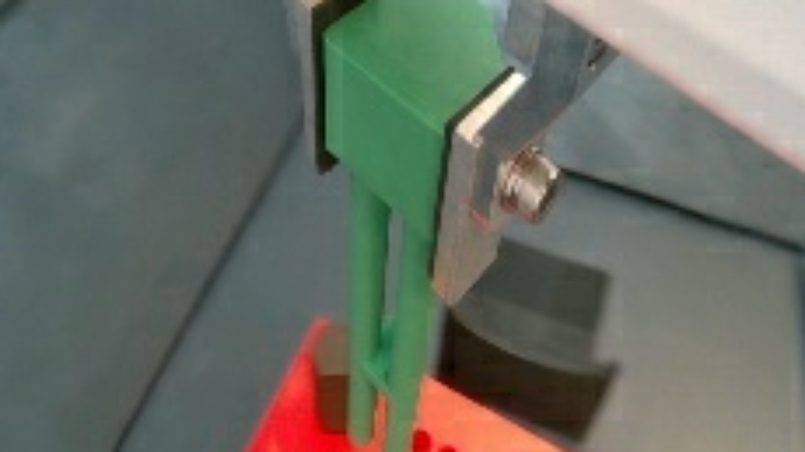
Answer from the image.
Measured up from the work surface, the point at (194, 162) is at 0.051 m.
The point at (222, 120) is 0.051 m above the work surface.
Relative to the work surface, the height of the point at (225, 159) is 0.035 m.
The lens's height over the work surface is 0.370 m.
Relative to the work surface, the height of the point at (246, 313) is 0.000 m.
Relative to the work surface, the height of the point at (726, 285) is 0.000 m.
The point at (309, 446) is 0.049 m above the work surface.
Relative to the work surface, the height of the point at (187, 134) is 0.064 m.
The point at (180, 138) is 0.065 m above the work surface.
